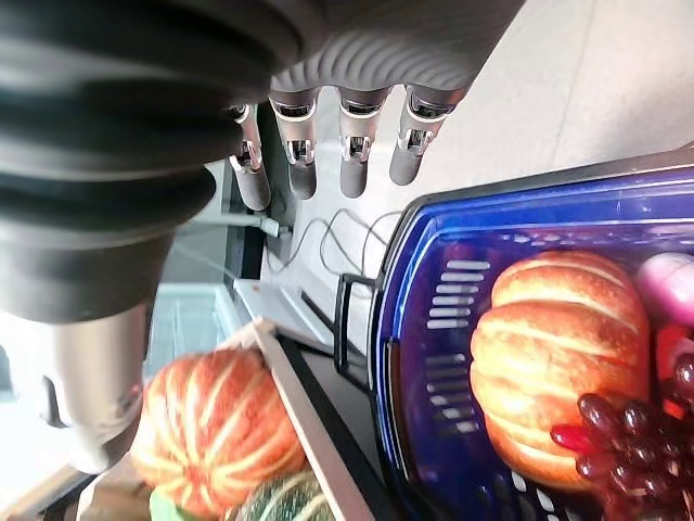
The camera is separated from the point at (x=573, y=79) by 50.8 centimeters.
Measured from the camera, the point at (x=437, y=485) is 35.2 centimeters away.
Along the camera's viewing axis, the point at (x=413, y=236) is 34.3 centimeters out.
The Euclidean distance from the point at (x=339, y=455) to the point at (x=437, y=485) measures 10.5 centimeters.
